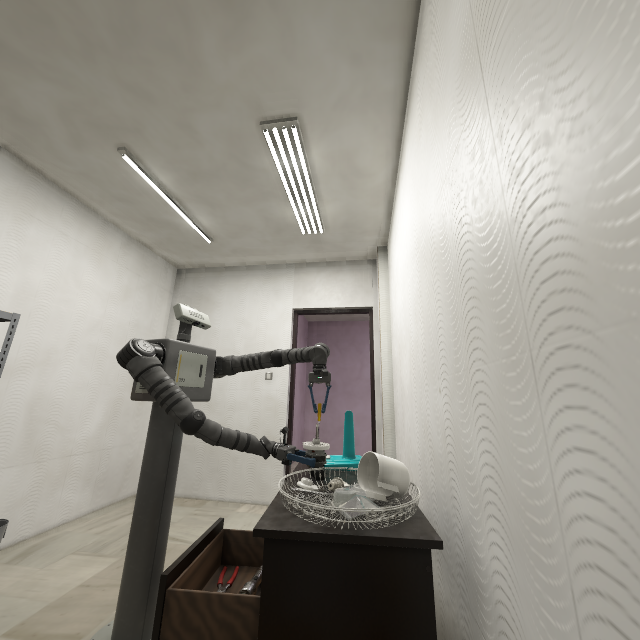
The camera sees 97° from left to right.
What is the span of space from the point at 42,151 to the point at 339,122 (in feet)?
6.92

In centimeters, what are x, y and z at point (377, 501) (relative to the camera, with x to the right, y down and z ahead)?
(18.3, 57.7, 90.2)

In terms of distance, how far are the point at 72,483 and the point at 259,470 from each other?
1591mm

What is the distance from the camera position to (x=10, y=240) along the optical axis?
202.6cm

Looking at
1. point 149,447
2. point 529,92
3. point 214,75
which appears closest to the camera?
point 529,92

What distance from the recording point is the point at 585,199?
0.33 m

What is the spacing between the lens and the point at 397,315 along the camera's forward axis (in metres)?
2.28

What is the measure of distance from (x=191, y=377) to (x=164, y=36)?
1.63 m

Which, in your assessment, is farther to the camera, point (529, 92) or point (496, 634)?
point (496, 634)

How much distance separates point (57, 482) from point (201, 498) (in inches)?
49.31

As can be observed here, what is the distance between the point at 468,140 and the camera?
69.6cm

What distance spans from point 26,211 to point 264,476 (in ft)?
10.00

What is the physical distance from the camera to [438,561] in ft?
3.51

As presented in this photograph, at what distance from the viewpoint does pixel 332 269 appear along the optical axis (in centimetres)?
347.0

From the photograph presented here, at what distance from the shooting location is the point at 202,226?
2.85 m

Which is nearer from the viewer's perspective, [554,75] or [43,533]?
[554,75]

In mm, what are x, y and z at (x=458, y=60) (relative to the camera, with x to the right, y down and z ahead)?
(370, -693, 758)

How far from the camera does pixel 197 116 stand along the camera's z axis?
1731 mm

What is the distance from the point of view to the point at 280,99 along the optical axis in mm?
1619

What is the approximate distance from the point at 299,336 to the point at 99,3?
454.9 centimetres

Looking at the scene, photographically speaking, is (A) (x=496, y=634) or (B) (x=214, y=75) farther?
(B) (x=214, y=75)

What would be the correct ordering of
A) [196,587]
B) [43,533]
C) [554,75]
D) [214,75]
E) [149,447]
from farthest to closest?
[43,533] → [214,75] → [149,447] → [196,587] → [554,75]

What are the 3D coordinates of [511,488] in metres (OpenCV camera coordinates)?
(0.349, 0.307, 0.517)
